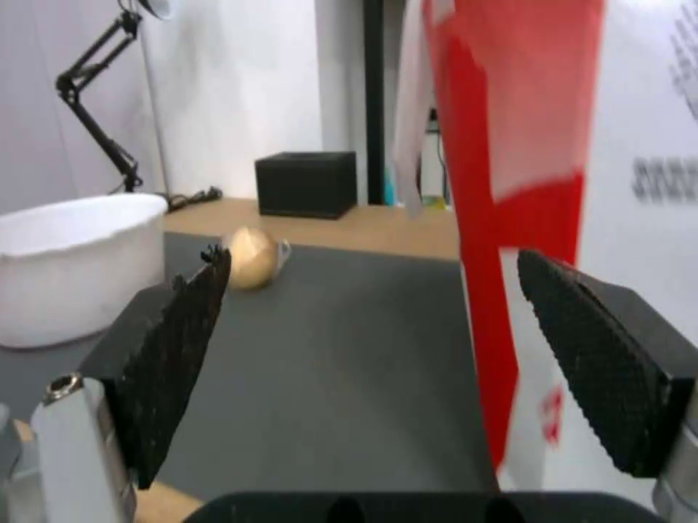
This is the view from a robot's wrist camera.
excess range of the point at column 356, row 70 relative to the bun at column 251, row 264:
520 mm
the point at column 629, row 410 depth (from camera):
77 mm
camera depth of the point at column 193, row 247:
672 mm
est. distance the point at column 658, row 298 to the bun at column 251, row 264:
429 mm
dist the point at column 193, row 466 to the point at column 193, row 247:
451 mm
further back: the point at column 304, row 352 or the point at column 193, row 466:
The point at column 304, row 352
